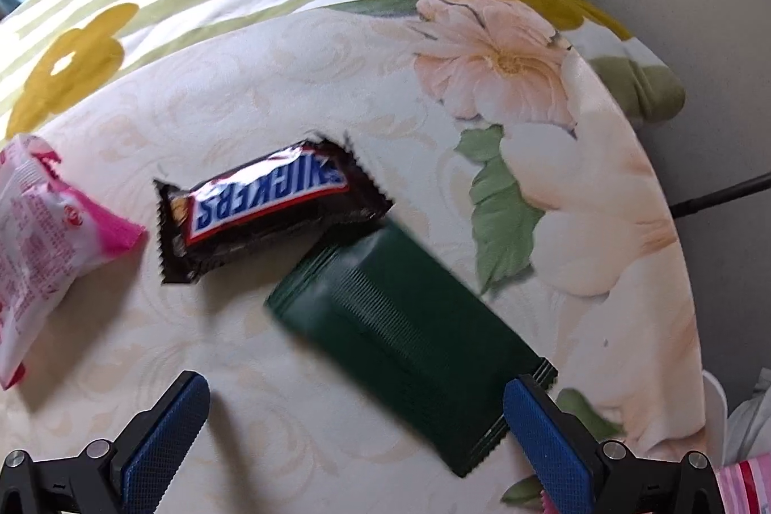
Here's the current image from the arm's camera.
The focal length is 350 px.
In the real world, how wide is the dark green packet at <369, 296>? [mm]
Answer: 46 millimetres.
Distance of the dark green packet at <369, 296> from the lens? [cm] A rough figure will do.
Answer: 11 centimetres.
